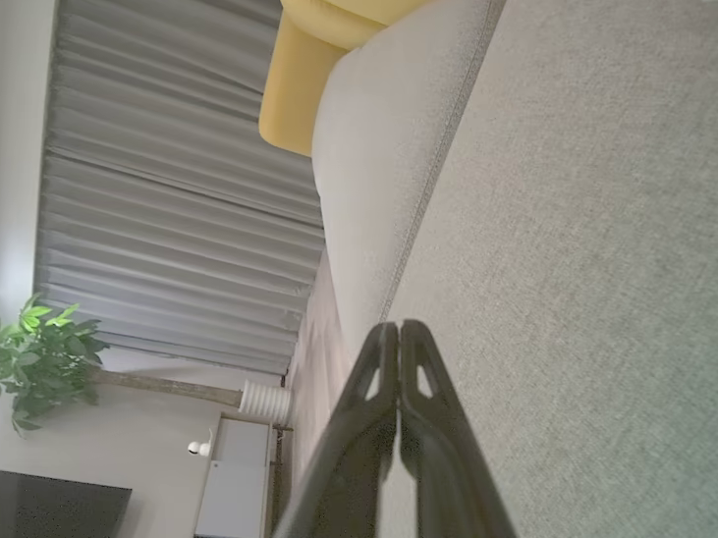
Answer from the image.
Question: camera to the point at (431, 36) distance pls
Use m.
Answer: Looks like 0.65 meters.

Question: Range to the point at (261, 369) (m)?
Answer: That's 4.27 meters.

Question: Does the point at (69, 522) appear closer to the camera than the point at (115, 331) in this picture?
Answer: Yes

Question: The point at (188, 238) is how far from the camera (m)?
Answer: The depth is 3.83 meters.

